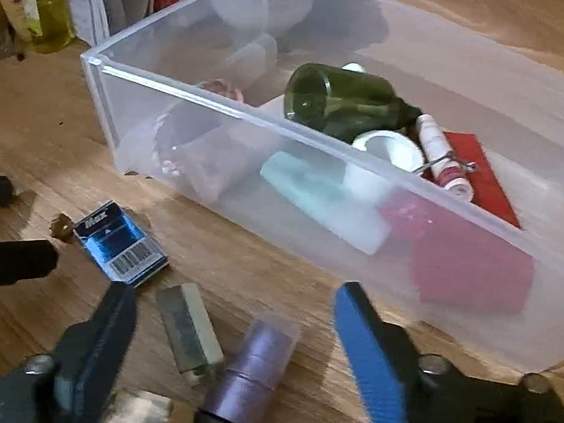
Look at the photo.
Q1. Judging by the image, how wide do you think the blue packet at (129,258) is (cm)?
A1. It's about 2.6cm across.

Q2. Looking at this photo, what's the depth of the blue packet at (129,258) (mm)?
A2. I'd say 168mm.

